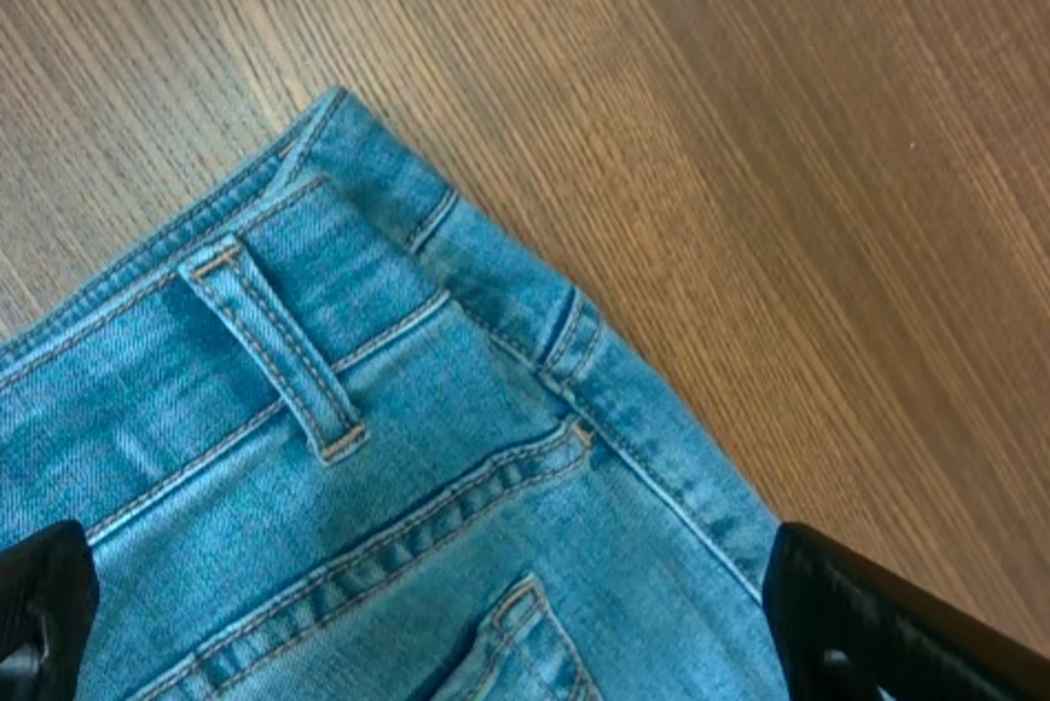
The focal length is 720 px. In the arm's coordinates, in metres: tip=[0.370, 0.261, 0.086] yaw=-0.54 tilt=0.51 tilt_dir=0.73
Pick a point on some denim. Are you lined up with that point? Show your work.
Denim: pixel (407, 500)
Where the gripper would land: (376, 450)
Offset right in the picture ≈ 0.008 m
Offset up in the picture ≈ -0.014 m
Picture right, in the arm's axes = (cos(yaw), sin(yaw)) = (cos(-0.54), sin(-0.54)) = (0.858, -0.514)
Picture up, in the arm's axes = (-sin(yaw), cos(yaw)) = (0.514, 0.858)
Move = offset right · picture right + offset up · picture up = 0.008 · (0.858, -0.514) + (-0.014) · (0.514, 0.858) = (0.000, -0.016) m
Target = tip + move = (0.370, 0.261) + (0.000, -0.016) = (0.370, 0.245) m
Distance to move = √(0.000² + (-0.016)²) = 0.016 m
Lined up (within 0.02 m)? 0.016 < 0.02, so yes
